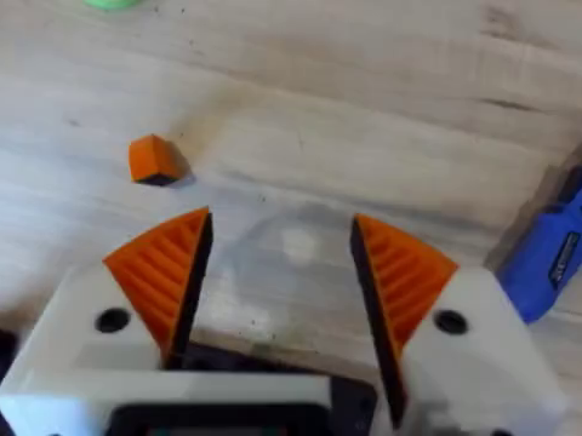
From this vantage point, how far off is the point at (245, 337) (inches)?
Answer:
15.5 in
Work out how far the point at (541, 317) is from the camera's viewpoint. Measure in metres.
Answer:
0.408 m
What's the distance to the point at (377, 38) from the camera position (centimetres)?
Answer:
40.0 cm
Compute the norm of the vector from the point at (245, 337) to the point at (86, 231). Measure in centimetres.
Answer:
16.9 cm
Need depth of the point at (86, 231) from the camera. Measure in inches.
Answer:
15.2 in
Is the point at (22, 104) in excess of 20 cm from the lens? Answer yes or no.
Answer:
yes
